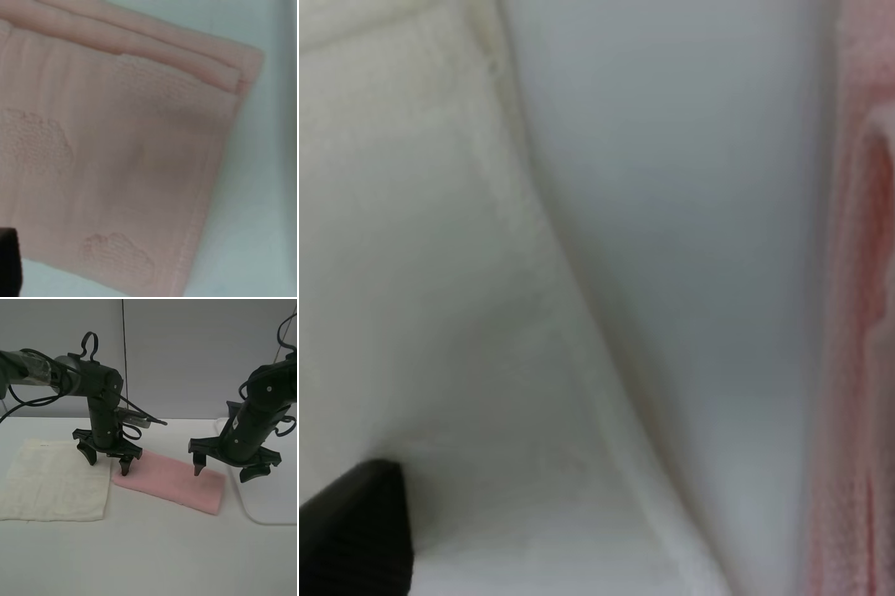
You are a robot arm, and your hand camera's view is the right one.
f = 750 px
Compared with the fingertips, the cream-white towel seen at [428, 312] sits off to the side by 3.6 centimeters left.
